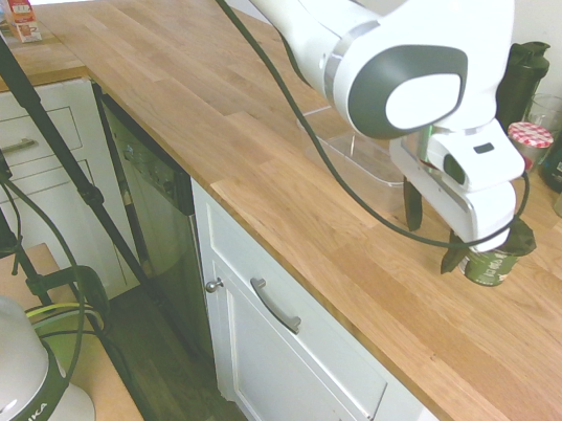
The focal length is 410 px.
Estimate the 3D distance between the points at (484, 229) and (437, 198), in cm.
8.1
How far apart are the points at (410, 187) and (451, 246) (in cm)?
10.1
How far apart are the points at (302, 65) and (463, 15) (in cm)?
15.7
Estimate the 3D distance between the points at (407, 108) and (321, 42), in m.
0.110
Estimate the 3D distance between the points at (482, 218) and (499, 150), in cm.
6.9
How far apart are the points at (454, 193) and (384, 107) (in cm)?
16.7
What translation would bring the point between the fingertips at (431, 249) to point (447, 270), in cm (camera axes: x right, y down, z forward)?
0.8, 1.9, -4.9
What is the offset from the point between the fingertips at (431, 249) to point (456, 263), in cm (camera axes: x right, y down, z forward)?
1.8, 0.9, -5.5
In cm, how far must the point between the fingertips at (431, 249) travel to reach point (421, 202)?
6.8
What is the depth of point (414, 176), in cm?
51.8
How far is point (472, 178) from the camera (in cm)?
38.2
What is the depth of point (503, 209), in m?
0.404
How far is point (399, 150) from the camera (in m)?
0.541
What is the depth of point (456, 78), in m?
0.332
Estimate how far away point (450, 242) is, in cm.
49.2
